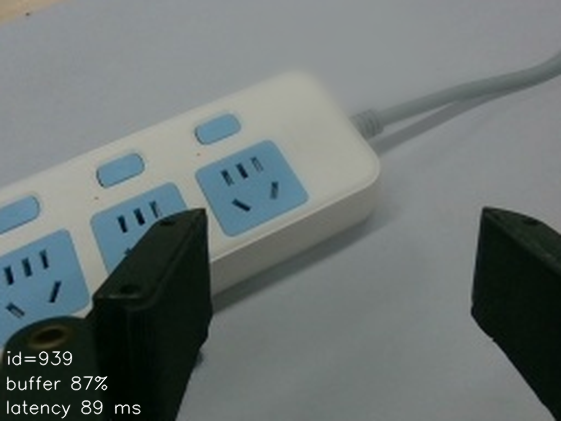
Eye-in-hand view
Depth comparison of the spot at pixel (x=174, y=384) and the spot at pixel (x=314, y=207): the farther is the spot at pixel (x=314, y=207).
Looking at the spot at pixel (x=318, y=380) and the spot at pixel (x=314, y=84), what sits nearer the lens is the spot at pixel (x=318, y=380).
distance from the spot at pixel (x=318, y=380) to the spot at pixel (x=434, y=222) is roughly 3.3 inches
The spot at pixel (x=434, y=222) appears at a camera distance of 8.0 inches.
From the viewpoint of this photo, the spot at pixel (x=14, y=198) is 7.4 inches away.
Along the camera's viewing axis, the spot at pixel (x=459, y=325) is 7.1 inches out.
